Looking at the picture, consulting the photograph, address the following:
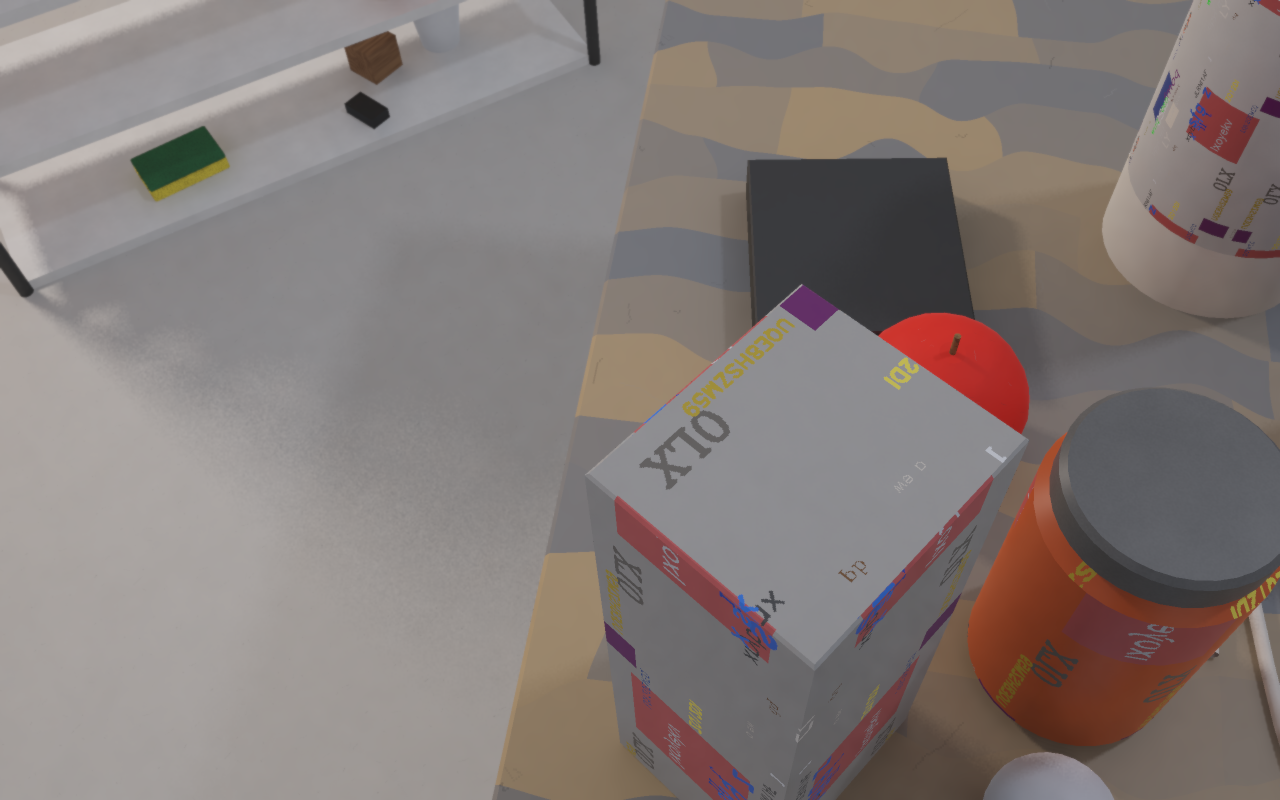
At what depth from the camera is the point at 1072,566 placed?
0.348 m

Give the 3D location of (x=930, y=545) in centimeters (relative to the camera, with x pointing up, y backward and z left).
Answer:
(-3.2, -26.6, -6.3)

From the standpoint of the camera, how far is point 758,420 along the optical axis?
28.4 centimetres

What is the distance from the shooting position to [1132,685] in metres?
0.376

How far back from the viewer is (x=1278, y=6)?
1.362 ft

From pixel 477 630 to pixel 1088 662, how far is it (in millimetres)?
926

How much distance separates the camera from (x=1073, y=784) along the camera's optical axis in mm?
382

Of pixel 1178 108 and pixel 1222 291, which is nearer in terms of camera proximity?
pixel 1178 108

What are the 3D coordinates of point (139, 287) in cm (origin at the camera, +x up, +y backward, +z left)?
(13.8, -150.0, 61.5)

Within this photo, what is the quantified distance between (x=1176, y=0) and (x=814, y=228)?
0.897ft

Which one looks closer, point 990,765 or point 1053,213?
point 990,765

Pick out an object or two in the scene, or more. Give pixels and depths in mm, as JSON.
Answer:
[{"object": "box", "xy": [856, 237], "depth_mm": 536}]

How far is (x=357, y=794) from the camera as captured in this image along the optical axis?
45.10 inches

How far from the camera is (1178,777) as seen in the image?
0.423 meters

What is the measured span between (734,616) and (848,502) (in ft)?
0.118

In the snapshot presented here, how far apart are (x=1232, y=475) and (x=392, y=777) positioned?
0.965 m

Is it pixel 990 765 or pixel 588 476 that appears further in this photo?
pixel 990 765

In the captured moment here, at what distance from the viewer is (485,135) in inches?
64.14
